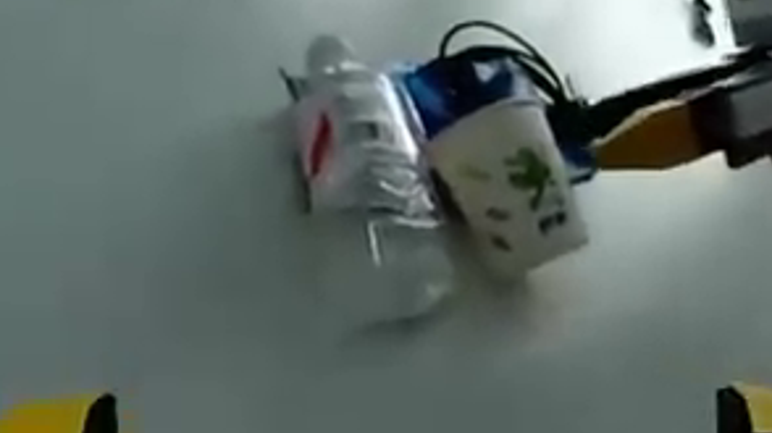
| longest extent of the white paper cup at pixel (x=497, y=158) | 0.080 metres. |
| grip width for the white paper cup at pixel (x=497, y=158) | 0.057 metres. |
